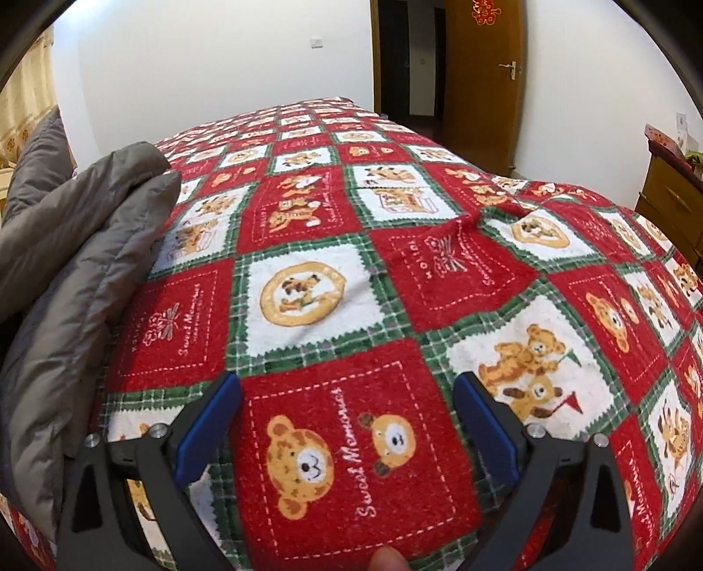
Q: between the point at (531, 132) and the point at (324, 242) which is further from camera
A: The point at (531, 132)
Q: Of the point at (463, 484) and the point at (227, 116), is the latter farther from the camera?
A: Yes
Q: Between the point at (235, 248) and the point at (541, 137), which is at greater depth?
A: The point at (541, 137)
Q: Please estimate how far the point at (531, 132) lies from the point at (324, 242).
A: Approximately 2.03 meters
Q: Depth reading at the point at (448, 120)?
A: Approximately 2.01 meters
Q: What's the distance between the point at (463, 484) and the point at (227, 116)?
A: Approximately 2.25 meters
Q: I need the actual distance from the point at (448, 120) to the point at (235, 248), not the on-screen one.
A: Approximately 2.69 meters
